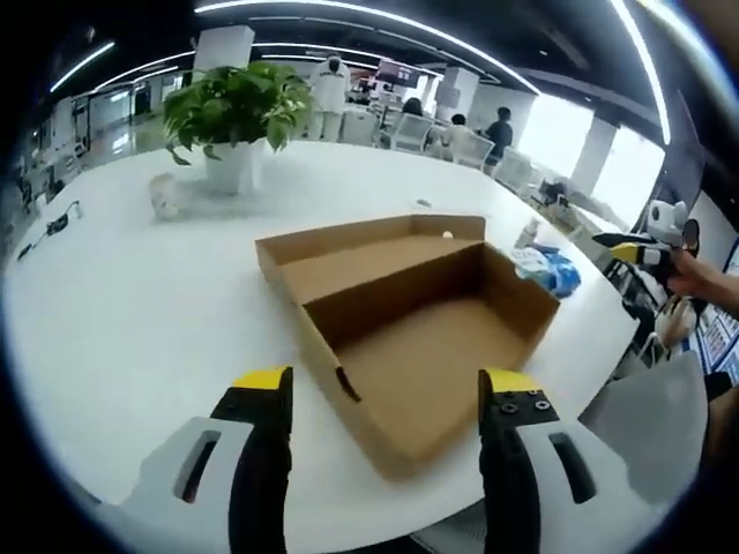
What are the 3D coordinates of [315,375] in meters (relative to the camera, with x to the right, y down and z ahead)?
(-0.064, 0.108, 0.221)

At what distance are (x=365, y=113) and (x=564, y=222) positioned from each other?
3.84 m

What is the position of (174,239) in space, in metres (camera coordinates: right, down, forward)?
(-0.363, -0.049, 0.318)

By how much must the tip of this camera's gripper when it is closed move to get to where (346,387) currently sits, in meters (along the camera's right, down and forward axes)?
(-0.020, 0.033, 0.031)

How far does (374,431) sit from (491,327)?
0.26 m

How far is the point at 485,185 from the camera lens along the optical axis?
3.375 ft

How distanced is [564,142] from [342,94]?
4619 millimetres

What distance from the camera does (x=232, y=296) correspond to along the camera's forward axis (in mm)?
276

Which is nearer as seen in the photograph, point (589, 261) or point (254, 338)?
point (254, 338)

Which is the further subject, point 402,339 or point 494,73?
point 494,73

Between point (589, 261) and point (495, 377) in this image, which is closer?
point (495, 377)

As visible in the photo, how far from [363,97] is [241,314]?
18.947 feet

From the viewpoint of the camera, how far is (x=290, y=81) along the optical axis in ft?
1.32

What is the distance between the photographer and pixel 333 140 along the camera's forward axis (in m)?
2.61

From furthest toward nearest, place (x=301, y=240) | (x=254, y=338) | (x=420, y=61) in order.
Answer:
(x=420, y=61) → (x=301, y=240) → (x=254, y=338)

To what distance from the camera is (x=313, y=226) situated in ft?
1.43

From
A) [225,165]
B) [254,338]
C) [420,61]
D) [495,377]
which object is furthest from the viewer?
[420,61]

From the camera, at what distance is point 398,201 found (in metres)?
0.61

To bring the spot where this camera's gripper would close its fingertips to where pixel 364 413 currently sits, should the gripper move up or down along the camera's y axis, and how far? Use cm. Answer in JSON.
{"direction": "down", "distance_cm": 4.7}

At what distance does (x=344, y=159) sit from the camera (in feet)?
2.62

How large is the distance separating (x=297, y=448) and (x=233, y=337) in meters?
0.14

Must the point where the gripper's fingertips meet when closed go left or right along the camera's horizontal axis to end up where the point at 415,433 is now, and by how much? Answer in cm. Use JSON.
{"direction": "right", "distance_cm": 3.7}

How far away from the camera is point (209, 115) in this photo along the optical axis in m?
0.29

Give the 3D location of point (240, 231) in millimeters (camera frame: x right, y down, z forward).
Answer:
(-244, -63, 377)

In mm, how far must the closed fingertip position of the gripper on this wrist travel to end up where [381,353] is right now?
151

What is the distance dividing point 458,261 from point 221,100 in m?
0.49

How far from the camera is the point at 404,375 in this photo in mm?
251
